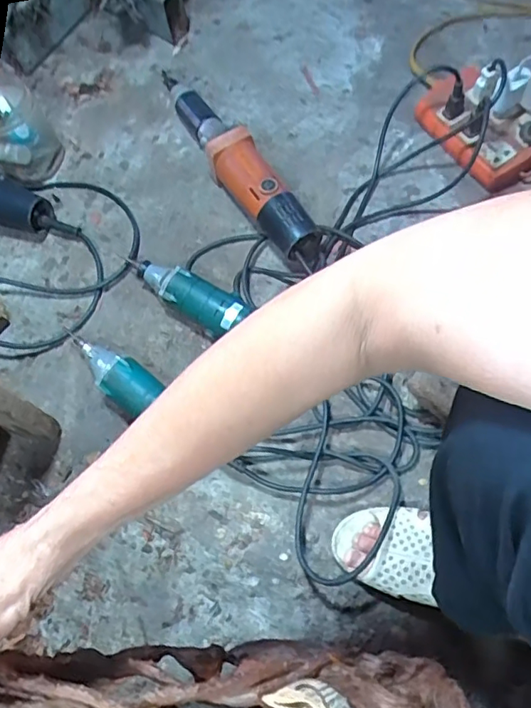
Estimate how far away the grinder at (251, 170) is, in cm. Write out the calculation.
Edge pixels: (172, 78), (310, 269)
Actual span ≈ 32.9 cm
Apparent span = √((310 - 172)² + (269 - 78)²) = 236 px
Focal length ≈ 540 px
Distance from the camera = focal length · actual span / apparent span = 540 · 32.9 / 236 = 75.3 cm
